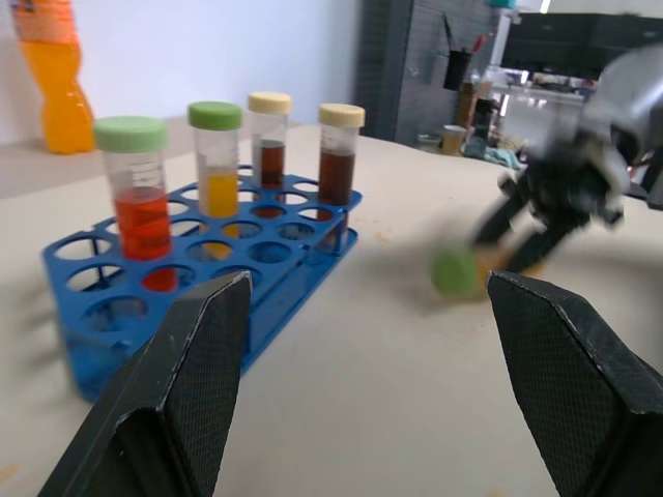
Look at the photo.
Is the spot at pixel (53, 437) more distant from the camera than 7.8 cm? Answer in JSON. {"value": true}
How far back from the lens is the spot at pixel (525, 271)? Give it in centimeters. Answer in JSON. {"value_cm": 29}
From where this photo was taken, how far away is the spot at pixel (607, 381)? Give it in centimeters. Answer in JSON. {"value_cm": 6}
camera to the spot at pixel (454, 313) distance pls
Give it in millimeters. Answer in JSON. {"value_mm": 287}
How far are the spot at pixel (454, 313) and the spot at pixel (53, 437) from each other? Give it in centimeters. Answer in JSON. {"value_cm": 24}
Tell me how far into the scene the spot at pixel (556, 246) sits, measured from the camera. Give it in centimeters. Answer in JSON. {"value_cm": 29}
